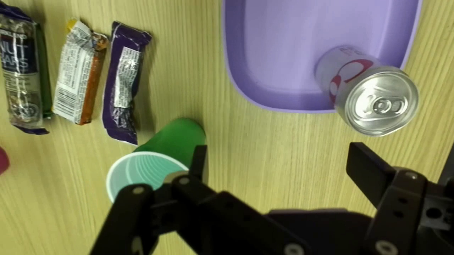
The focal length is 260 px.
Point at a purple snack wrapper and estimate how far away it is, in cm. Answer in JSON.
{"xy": [131, 39], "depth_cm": 29.3}
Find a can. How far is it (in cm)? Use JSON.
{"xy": [371, 89], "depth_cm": 19.0}
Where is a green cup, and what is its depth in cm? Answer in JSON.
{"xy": [171, 140], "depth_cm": 26.1}
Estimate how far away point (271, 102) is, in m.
0.292
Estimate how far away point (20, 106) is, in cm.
31.2
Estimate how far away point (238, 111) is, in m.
0.329
